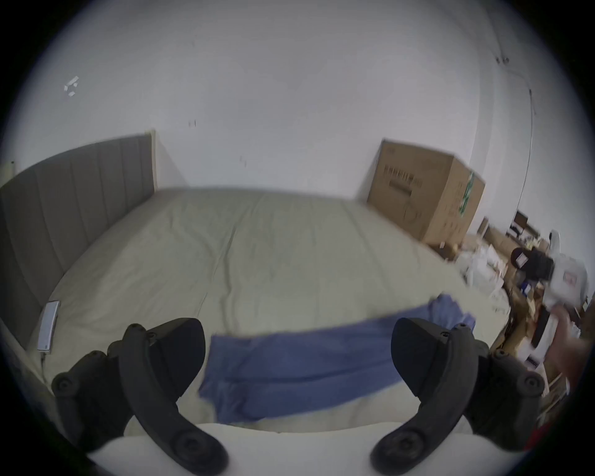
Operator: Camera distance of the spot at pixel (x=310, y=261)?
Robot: The depth is 20.2 inches.
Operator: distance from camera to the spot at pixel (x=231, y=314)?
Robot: Looks like 12.4 inches.
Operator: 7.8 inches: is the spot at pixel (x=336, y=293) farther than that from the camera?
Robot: Yes.
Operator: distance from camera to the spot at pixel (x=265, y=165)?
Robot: 39.7 inches.
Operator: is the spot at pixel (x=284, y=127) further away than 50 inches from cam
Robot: No.
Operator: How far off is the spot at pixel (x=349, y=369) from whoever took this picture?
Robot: Roughly 9.5 inches.
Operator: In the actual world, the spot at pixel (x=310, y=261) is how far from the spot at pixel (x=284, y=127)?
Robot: About 32.7 inches.
